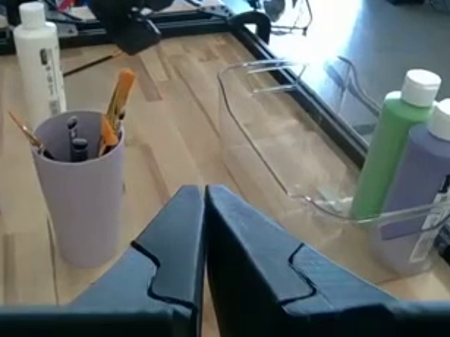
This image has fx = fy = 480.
Q1. How big is the cup near column 79, row 185 along its longest side? Answer in centimetres.
A1. 14.3 centimetres

Q2. Any idea how wide the cup near column 79, row 185 is? Answer in centimetres.
A2. 6.8 centimetres

Q3. How far does the cup near column 79, row 185 lie from the point of view of this shot? Answer in centimetres.
A3. 37.8 centimetres

